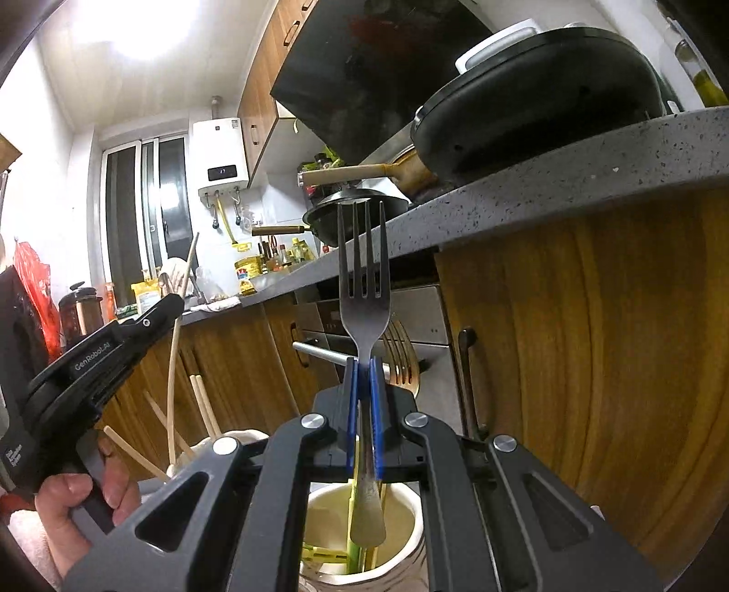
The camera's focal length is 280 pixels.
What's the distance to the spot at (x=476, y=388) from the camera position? 30.2 centimeters
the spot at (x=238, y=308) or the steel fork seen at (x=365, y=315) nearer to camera the steel fork seen at (x=365, y=315)
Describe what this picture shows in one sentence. A black gripper holds a fork upright above a white container in a kitchen with wood-grain cabinets, a grey countertop and pans, while a hand grips a black device on the left.
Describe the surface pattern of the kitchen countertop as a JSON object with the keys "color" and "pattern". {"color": "dark grey", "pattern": "speckled"}
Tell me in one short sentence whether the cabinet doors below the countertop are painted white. No, they have a brown wood-grain finish.
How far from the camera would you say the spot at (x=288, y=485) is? 5.4 centimeters
